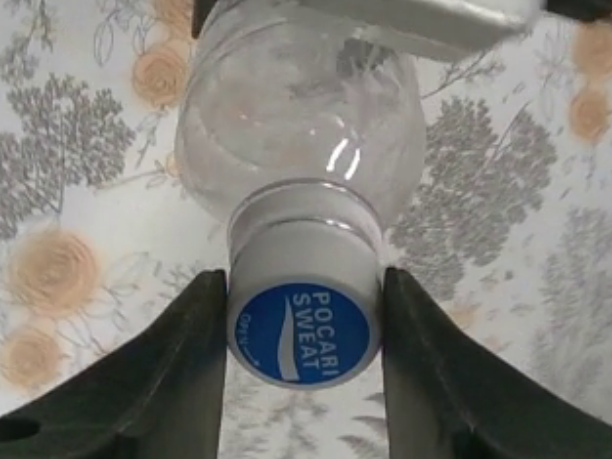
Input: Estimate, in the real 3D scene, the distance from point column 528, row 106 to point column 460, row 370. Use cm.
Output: Roughly 36.4 cm.
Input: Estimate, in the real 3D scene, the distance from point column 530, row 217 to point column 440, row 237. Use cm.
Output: Roughly 5.9 cm.
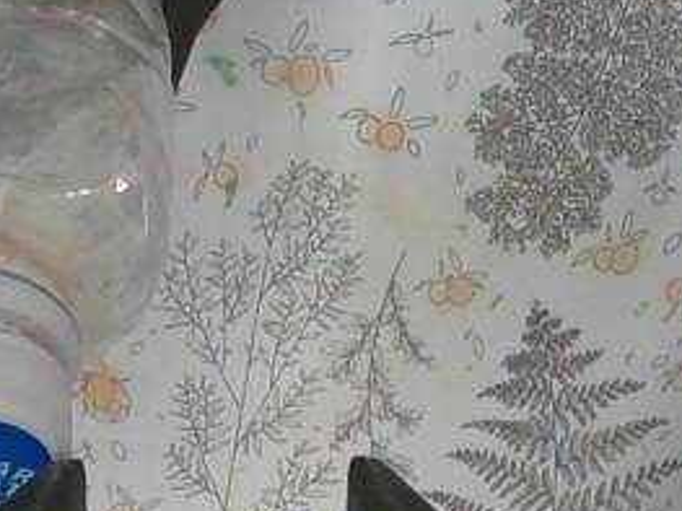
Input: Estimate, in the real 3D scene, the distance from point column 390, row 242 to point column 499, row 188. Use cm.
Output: Roughly 4.2 cm.
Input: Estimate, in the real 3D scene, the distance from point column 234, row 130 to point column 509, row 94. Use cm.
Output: Roughly 9.5 cm.
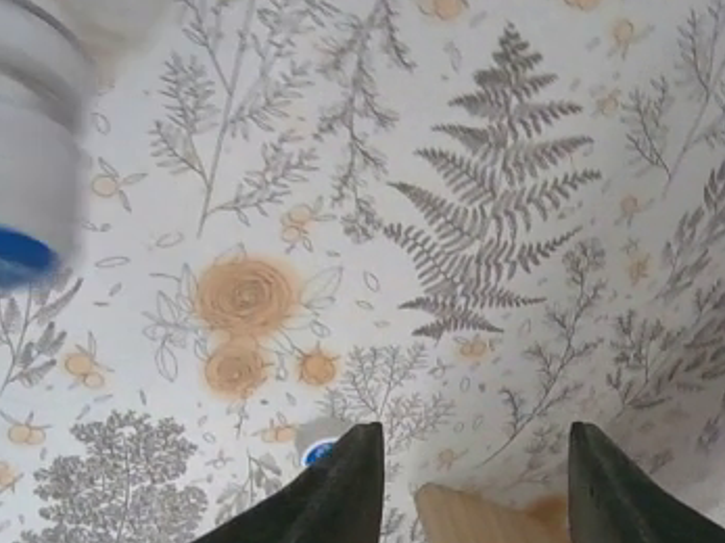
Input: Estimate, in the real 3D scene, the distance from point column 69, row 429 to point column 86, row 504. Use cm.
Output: Roughly 5.2 cm.
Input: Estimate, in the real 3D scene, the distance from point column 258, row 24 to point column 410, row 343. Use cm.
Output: Roughly 17.2 cm.
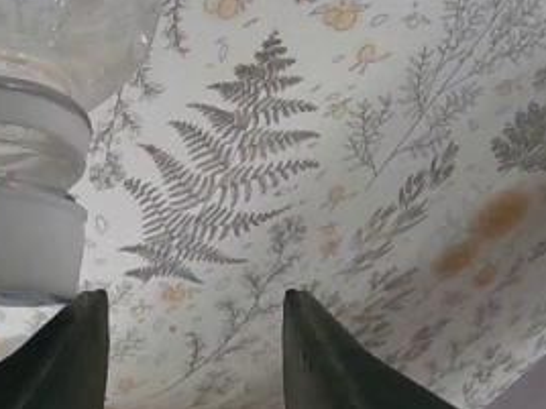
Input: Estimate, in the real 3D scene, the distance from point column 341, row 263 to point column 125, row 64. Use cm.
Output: Roughly 35.6 cm.
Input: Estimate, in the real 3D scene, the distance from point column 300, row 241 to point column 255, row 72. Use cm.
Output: Roughly 12.3 cm.
